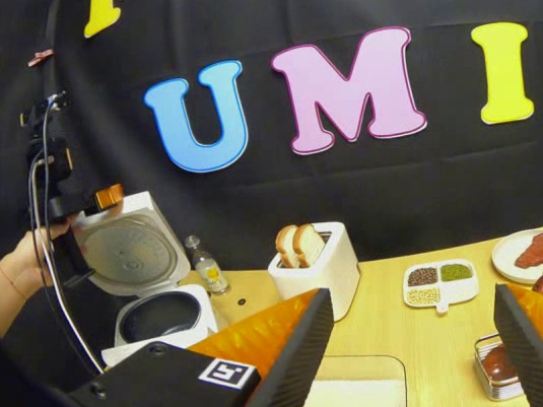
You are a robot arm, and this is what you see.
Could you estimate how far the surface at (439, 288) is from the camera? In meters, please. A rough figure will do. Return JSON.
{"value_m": 0.59}
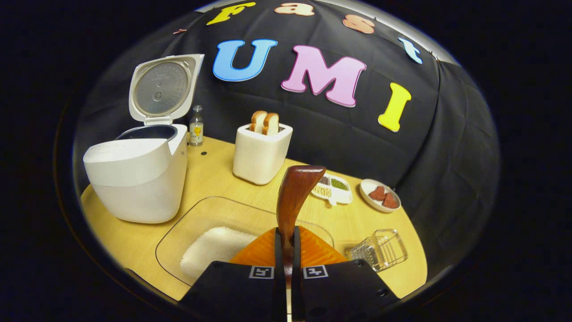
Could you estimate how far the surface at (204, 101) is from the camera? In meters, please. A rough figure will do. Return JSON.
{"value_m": 0.60}
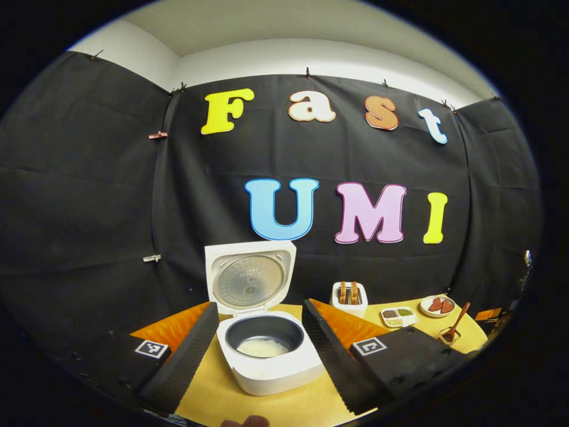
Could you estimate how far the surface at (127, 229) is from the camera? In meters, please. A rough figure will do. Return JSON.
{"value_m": 0.63}
